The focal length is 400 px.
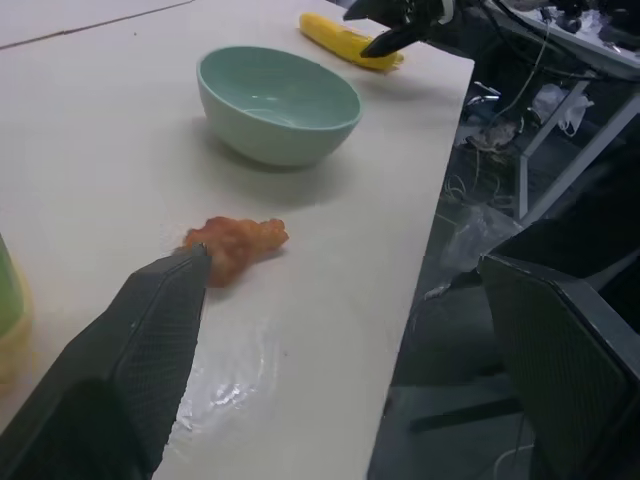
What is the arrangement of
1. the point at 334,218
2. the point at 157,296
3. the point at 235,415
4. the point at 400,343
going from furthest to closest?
the point at 334,218 → the point at 400,343 → the point at 235,415 → the point at 157,296

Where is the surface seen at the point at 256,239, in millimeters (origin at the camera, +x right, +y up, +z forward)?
(-36, 1, 226)

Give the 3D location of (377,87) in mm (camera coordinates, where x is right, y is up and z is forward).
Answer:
(72, 193, 490)

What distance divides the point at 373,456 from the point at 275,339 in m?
0.075

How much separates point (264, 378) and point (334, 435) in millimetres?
43

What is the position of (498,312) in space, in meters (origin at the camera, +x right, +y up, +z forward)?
(0.042, -0.017, 0.092)

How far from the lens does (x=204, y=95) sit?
0.272 metres

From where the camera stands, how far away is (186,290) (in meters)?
0.083

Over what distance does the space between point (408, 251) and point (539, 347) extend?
220 mm

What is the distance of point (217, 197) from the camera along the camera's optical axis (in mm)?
275

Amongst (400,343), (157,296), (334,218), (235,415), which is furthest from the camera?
(334,218)

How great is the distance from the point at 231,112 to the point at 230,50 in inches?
3.52

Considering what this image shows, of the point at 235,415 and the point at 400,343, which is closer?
the point at 235,415

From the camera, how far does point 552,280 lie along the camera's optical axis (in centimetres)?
7.6

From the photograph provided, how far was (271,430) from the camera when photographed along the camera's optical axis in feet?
0.596

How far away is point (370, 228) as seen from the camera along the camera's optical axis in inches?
11.69

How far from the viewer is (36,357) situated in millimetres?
167

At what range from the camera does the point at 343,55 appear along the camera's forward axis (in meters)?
0.529

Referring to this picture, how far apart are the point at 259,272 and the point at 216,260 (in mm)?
35

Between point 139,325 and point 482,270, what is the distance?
0.271 feet

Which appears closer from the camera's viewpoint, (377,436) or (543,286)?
(543,286)

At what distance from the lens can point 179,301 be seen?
0.078 meters

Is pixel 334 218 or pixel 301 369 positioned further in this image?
pixel 334 218
